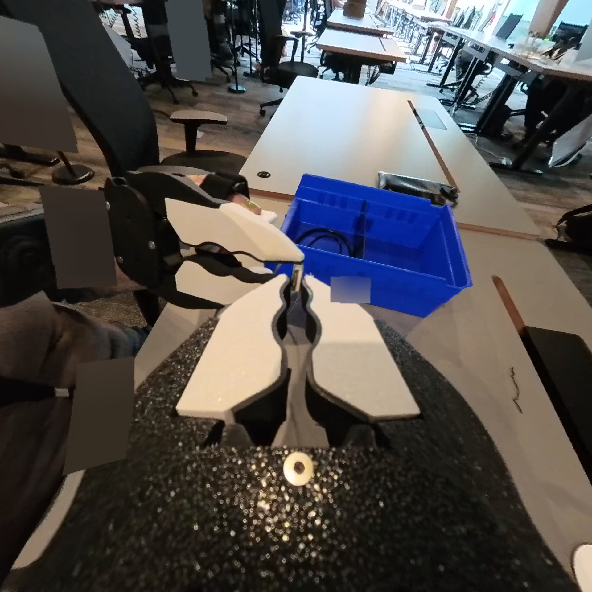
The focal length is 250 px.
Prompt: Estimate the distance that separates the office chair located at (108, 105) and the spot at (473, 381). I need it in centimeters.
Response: roughly 118.6 centimeters

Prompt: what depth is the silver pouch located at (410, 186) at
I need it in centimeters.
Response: roughly 64.7 centimeters

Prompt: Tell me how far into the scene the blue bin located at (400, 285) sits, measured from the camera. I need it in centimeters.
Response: roughly 36.6 centimeters

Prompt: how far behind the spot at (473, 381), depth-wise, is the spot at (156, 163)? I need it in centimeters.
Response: roughly 74.1 centimeters

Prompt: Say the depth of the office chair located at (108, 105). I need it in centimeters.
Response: roughly 77.9 centimeters

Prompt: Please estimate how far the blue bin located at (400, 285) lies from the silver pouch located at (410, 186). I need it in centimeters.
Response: roughly 41.6 centimeters

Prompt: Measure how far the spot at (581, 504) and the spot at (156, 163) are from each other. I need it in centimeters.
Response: roughly 149.3 centimeters

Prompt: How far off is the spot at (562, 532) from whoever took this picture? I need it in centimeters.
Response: roughly 26.2 centimeters

